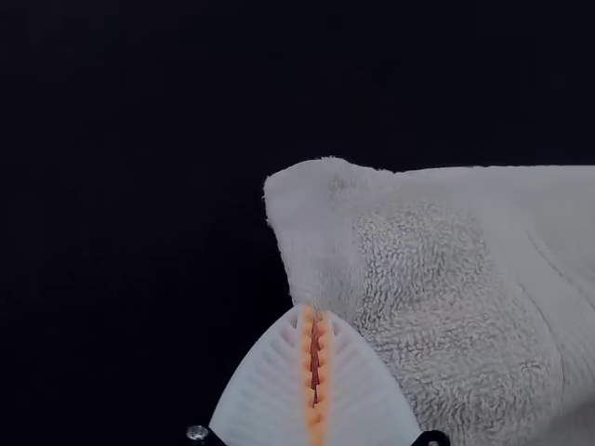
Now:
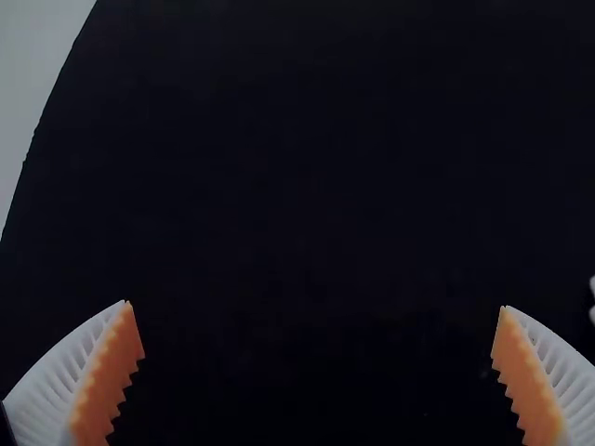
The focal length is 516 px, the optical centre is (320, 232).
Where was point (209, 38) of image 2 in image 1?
out of view
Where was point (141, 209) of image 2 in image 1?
[17, 207]
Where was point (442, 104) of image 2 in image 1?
[392, 42]
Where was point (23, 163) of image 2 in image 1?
out of view
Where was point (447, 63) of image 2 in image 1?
out of view
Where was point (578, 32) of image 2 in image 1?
out of view
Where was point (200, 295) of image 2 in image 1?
[90, 328]
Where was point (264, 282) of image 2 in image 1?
[167, 309]
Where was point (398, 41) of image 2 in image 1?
out of view
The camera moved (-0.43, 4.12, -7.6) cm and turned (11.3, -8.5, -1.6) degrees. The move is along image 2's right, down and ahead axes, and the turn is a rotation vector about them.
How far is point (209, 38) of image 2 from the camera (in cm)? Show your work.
Match in image 1: out of view, so can't triangulate
Depth by eye: about 41.6 cm
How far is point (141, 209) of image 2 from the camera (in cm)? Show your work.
Match in image 1: (17, 207)
Lens distortion: too large to triangulate
Depth by eye: about 30.0 cm
